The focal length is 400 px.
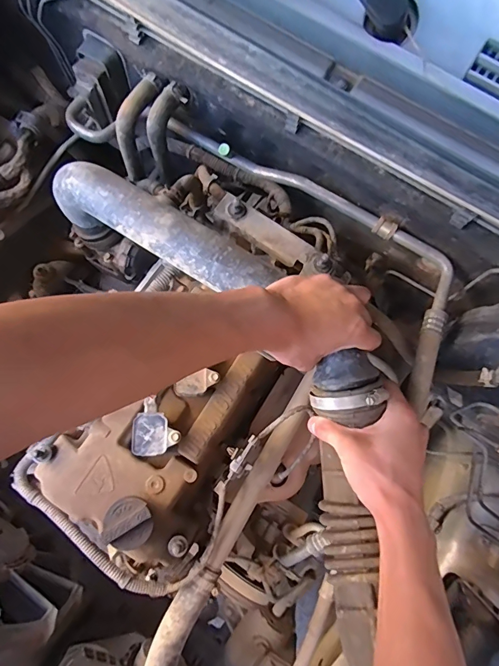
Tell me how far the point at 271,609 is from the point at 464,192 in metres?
0.771

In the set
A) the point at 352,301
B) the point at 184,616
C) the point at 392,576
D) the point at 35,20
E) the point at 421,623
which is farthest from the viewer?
the point at 35,20

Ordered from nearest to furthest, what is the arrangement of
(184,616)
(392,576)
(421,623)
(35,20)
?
(421,623), (392,576), (184,616), (35,20)

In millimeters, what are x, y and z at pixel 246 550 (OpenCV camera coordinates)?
(-5, 331, 616)

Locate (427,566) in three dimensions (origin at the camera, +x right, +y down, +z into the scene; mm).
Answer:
(139, 182, 314)

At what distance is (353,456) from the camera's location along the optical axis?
1.263 ft

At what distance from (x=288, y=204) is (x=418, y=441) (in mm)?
385

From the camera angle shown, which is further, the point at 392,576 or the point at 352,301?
the point at 352,301

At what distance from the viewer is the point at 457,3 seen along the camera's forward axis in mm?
327

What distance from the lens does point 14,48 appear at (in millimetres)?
592

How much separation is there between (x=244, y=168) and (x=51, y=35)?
1.065 feet

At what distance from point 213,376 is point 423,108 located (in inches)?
13.20

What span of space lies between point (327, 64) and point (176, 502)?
1.565 ft

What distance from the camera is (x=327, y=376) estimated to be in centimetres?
42.1

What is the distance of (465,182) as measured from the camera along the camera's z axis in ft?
1.019

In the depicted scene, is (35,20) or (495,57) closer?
(495,57)

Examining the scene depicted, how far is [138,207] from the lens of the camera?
0.443 m

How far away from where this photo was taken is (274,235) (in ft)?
1.568

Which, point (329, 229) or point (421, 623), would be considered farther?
point (329, 229)

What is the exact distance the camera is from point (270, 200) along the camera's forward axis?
25.09 inches

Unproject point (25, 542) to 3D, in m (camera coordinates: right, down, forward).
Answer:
(-0.344, 0.322, 0.620)

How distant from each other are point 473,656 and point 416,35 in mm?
541

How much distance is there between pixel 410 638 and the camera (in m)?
0.288
